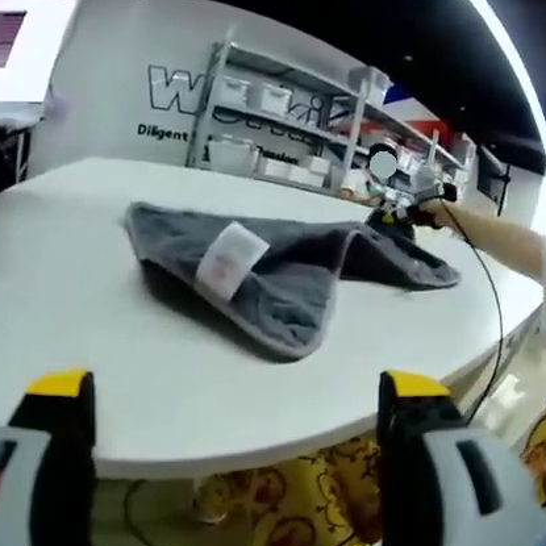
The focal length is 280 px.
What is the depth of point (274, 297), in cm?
18.9
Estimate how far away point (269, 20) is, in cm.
234.0
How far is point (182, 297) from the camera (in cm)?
21.4
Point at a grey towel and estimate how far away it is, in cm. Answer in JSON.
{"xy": [283, 304], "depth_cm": 19.2}
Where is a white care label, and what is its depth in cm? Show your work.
Position in the image: (233, 254)
Edge pixels: (209, 287), (250, 232)
Span in pixels = √((250 - 209)² + (287 - 232)²) = 69 px
True span ≈ 4.4 cm
Distance from the camera = focal length · true span / span in pixels = 280 · 4.4 / 69 = 17.9 cm
